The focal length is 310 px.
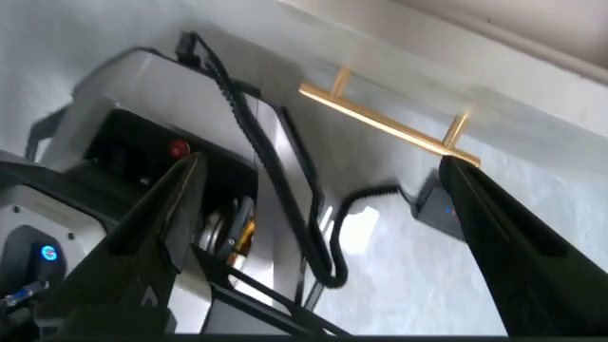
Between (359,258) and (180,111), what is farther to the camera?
(359,258)

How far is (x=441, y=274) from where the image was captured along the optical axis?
2.459ft

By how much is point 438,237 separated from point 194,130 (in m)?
0.587

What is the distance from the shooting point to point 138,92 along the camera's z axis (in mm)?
490

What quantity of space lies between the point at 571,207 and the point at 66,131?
0.972 m

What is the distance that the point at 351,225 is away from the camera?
755 mm

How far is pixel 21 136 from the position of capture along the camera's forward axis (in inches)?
34.17

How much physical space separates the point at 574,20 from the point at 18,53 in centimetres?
110.5

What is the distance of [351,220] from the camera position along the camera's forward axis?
2.467 feet

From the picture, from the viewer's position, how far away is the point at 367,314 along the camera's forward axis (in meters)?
0.827

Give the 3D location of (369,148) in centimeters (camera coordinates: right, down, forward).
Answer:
(14.5, -4.7, 68.6)

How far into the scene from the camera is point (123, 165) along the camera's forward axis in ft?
1.781

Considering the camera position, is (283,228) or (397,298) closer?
(283,228)

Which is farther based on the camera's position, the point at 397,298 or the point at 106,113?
the point at 397,298

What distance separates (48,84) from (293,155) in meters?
0.751

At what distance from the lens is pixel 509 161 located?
24.81 inches

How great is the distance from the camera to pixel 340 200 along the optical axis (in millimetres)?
741

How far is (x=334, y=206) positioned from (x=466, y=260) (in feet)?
1.106

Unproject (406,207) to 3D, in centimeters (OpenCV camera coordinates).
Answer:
(23.8, 8.7, 71.7)

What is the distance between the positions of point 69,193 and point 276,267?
1.021 ft

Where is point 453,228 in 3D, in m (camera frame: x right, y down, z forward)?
(0.336, 0.131, 0.692)
